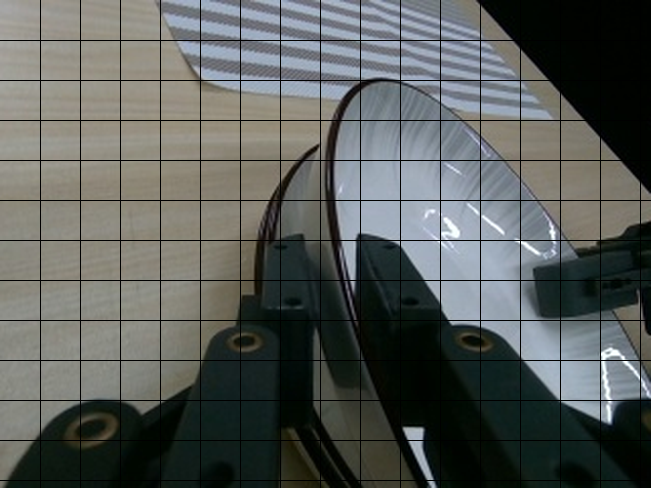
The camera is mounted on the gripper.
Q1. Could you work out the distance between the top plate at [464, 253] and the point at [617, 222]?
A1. 12.4 inches or so.

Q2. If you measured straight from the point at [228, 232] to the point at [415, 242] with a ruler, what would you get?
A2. The distance is about 3.3 inches.

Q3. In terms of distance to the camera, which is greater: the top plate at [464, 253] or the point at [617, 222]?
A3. The point at [617, 222] sits farther back.

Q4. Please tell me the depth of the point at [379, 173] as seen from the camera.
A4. I'd estimate 7.7 inches.

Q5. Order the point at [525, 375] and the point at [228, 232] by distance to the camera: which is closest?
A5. Pretty sure it's the point at [525, 375].

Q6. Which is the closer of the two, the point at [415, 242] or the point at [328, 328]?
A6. The closer one is the point at [328, 328].

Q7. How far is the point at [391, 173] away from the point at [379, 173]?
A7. Around 0.3 inches.

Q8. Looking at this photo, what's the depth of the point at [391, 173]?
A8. Looks like 7.9 inches.

